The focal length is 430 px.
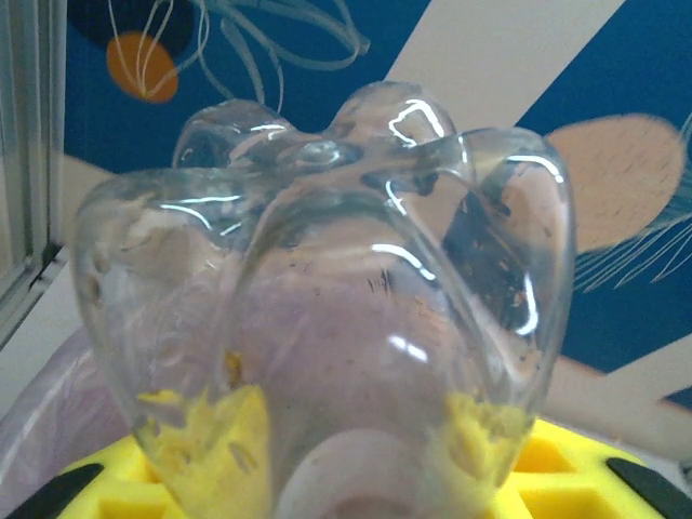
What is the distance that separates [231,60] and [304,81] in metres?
0.06

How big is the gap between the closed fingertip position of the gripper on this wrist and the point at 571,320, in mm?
563

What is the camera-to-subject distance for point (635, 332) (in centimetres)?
57.5

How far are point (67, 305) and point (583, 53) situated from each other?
1.869ft

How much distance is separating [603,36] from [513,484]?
0.38m

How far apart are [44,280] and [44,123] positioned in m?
0.20

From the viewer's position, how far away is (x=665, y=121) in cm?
36.5

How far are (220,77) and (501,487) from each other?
15.12 inches

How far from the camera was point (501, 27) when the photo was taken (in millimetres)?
323

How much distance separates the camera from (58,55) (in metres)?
0.36

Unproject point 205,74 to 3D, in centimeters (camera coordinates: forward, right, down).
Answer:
(36.5, -12.1, -16.0)

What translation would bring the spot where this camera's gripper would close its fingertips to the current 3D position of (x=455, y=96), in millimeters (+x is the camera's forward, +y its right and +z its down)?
(271, 92, -174)

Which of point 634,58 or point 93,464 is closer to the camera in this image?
point 93,464

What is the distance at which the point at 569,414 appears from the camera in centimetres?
74.2

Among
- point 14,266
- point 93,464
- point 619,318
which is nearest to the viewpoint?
point 93,464

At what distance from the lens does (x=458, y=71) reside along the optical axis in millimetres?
349

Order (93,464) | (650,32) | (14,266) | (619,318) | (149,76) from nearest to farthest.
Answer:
1. (93,464)
2. (650,32)
3. (149,76)
4. (14,266)
5. (619,318)

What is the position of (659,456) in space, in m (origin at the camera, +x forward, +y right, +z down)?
(0.811, 0.602, 0.381)

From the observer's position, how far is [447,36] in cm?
33.0

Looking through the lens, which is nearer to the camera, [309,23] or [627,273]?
[309,23]

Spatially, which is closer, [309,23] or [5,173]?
[309,23]

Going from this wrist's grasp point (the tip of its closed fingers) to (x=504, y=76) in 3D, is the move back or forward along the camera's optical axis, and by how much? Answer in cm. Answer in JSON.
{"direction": "forward", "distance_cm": 25.5}

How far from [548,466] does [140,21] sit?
40.2 centimetres

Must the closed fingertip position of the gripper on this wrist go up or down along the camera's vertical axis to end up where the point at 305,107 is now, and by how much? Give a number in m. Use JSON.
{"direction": "up", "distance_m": 0.171}

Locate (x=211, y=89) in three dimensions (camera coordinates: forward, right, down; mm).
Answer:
(374, -120, -150)

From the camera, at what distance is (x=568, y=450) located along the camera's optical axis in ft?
0.22

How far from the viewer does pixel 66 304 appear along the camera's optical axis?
48.2cm
